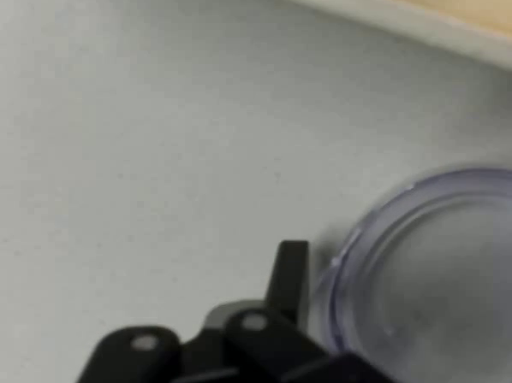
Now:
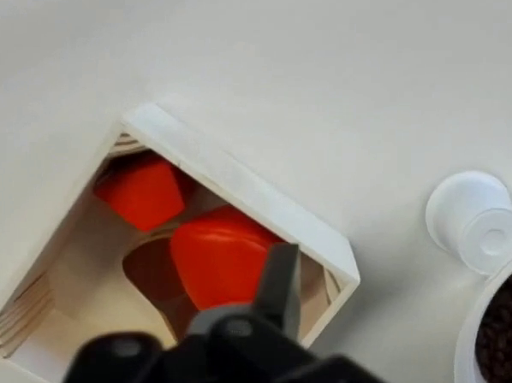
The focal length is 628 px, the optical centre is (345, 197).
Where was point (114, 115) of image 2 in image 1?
out of view
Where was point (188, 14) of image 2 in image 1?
out of view
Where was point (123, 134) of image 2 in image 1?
out of view
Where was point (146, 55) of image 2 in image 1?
out of view
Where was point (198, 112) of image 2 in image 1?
out of view
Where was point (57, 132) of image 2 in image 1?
out of view
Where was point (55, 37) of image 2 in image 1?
out of view
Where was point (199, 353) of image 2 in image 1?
on the gripper
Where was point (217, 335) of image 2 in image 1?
on the gripper
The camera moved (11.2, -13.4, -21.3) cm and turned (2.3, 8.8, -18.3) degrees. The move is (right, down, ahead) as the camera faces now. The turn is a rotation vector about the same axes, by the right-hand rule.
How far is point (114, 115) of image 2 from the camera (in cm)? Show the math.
Match in image 1: out of view, so can't triangulate
Depth by eye ≈ 32.9 cm
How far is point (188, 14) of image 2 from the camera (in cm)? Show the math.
Match in image 1: out of view, so can't triangulate
Depth by eye ≈ 31.9 cm
